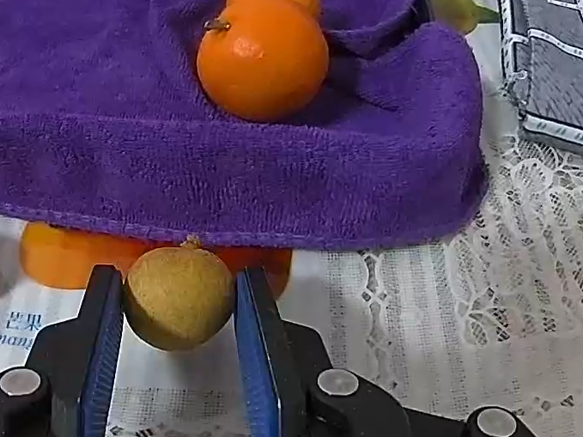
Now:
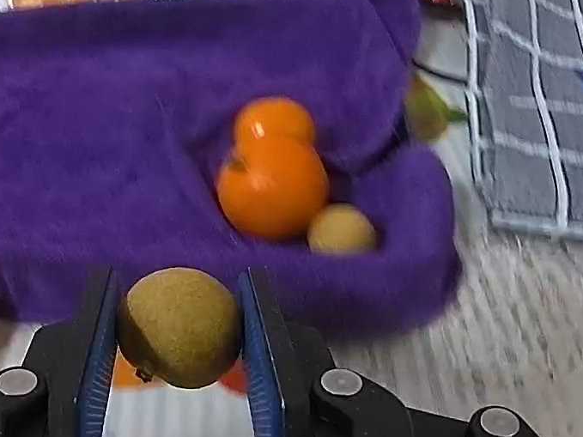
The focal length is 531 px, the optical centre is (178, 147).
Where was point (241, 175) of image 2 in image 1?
[224, 40]
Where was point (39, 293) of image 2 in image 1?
out of view
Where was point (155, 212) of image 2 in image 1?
[129, 89]
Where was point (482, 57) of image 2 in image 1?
out of view
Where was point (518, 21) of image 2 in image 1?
out of view
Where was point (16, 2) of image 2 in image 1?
out of view
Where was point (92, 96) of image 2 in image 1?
out of view
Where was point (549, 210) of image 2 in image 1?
out of view
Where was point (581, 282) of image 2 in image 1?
out of view
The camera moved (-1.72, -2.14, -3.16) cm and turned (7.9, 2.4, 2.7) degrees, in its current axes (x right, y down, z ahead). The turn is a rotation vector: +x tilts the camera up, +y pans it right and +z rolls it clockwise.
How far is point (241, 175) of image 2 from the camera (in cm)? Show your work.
Match in image 1: (224, 40)
Lens distortion: small
Without the rotation = (224, 40) rotated by (-7.9, -2.4, -2.7) degrees = (198, 113)
Disparity in y = 113 - 175 = -62 px
Pixels from centre = 113 - 147 = -34 px
Depth = (focal length * move down - pixels from centre * move ahead) / disparity = (531 * (-2.14) - (-34) * (-3.16)) / (-62) = (-1136.34 - 107.44) / (-62) = -1243.78 / (-62) = 20.1 cm
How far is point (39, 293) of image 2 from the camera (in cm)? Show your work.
Match in image 1: out of view, so can't triangulate
Estimated depth ~ 18.3 cm
